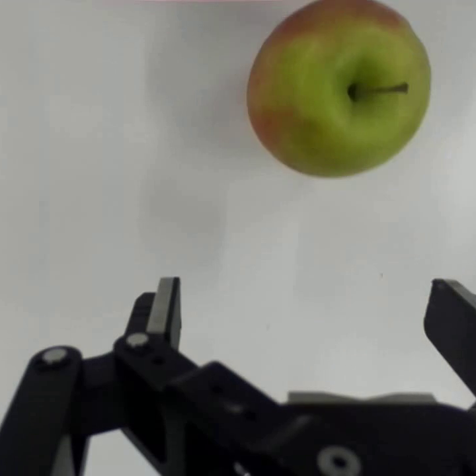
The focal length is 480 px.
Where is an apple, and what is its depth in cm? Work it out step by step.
Pixel: (340, 70)
Opposite edges: (247, 88), (429, 88)
Size in the image = 429 - 247 = 182 px
Physical size ~ 6.8 cm
Distance from the camera = focal length * physical size / size in the image = 480 * 6.8 / 182 = 17.9 cm
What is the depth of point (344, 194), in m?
0.248
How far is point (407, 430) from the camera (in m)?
0.093
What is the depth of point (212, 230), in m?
0.248
